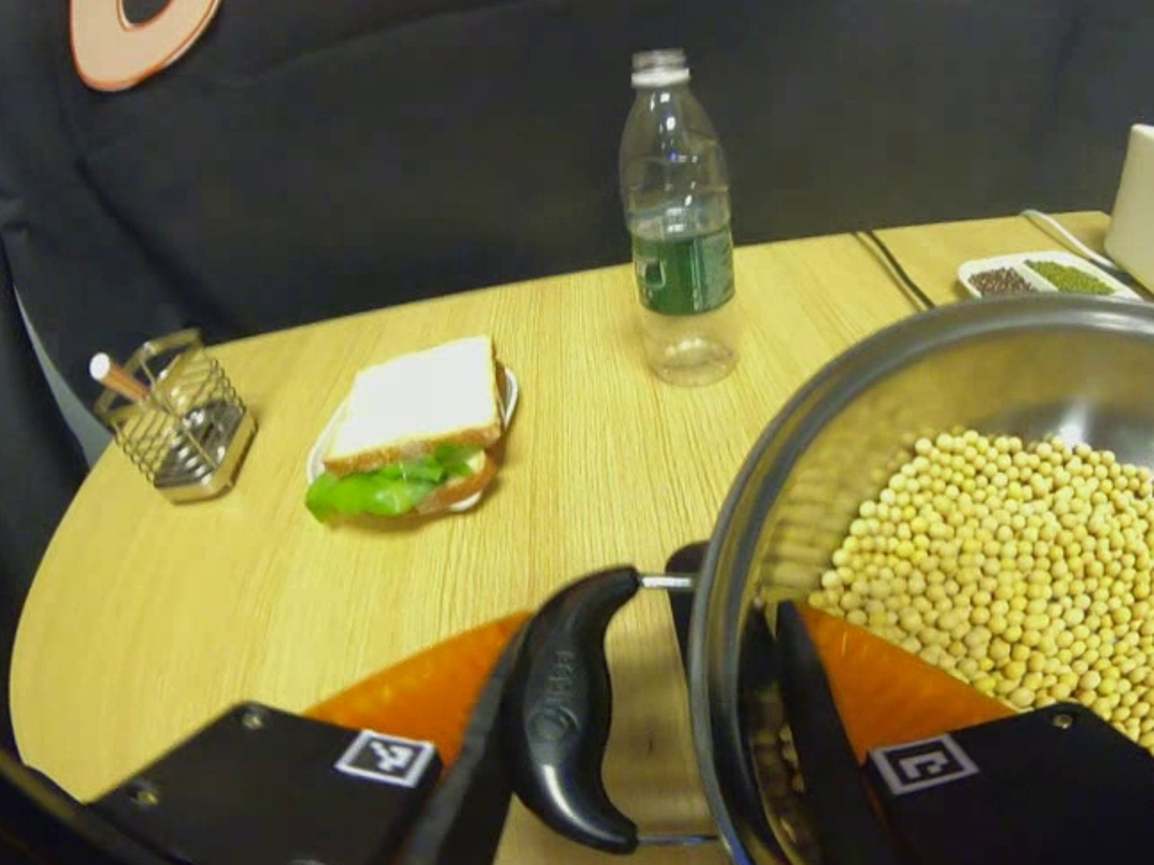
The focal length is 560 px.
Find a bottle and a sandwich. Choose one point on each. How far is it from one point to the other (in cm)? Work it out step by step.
Bottle: pixel (669, 152), depth: about 25.4 cm
Sandwich: pixel (416, 428), depth: about 27.2 cm
Difference in the image plane: about 20.2 cm
Depth difference = 27.2 - 25.4 = 1.8 cm
Distance = sqrt(difference in the image plane^2 + depth difference^2) = sqrt(20.2^2 + 1.8^2) = 20.3 cm
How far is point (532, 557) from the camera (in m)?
0.25
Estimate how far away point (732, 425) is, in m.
0.30
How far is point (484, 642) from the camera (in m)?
0.11
